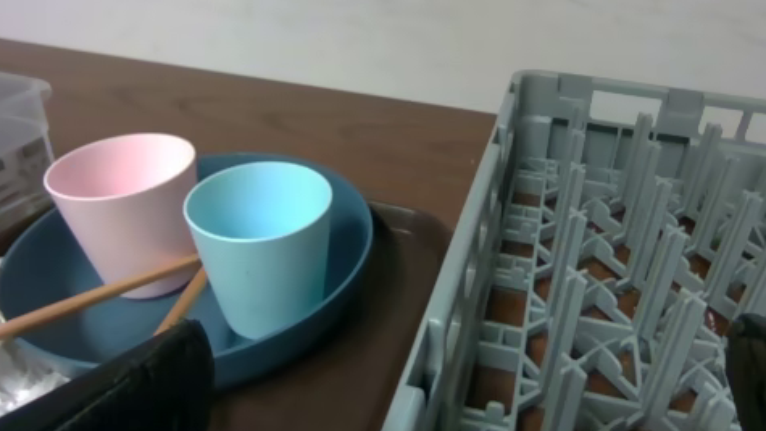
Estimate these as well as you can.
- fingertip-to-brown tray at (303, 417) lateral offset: Left: 80 millimetres.
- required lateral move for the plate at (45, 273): Left.
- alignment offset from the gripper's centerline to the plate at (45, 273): Left: 239 millimetres / down: 106 millimetres.
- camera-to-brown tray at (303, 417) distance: 268 millimetres.
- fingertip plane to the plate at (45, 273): 174 millimetres.
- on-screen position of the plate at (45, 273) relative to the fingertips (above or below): Above.
